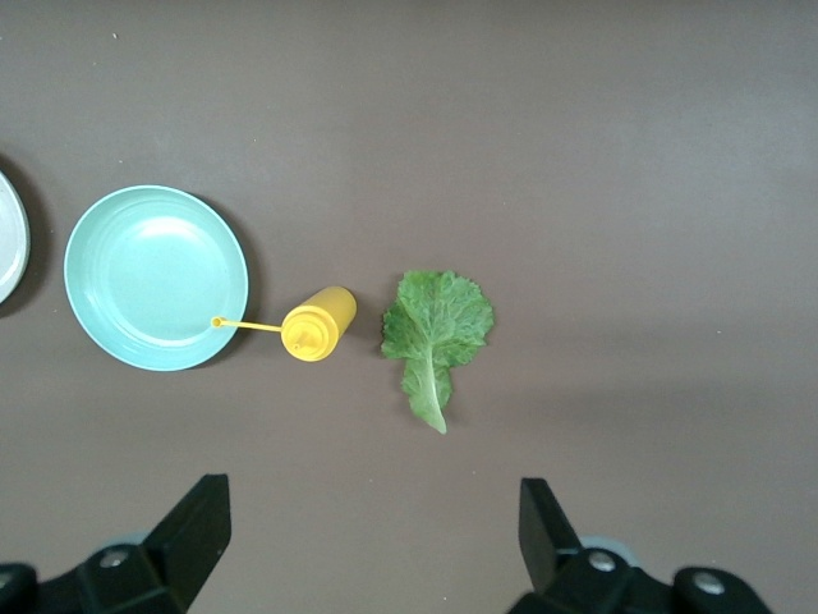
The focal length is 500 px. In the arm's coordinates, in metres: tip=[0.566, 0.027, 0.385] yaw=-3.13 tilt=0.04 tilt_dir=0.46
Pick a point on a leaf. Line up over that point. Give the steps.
Leaf: pixel (439, 320)
Spot straight below the gripper: (411, 318)
Gap right in the image ≈ 0.029 m
Gap up in the image ≈ -0.001 m
Image right, in the arm's axes = (cos(yaw), sin(yaw)) = (cos(-3.13), sin(-3.13)) = (-1.000, -0.012)
Image up, in the arm's axes = (-sin(yaw), cos(yaw)) = (0.012, -1.000)
Move = gap right · image right + gap up · image up = 0.029 · (-1.000, -0.012) + (-0.001) · (0.012, -1.000) = (-0.029, 0.001) m
Goal = tip + move = (0.566, 0.027) + (-0.029, 0.001) = (0.537, 0.028) m
Distance to move = √((-0.029)² + 0.001²) = 0.029 m
Lined up before moving (within 0.02 m)? 0.029 ≥ 0.02, so no
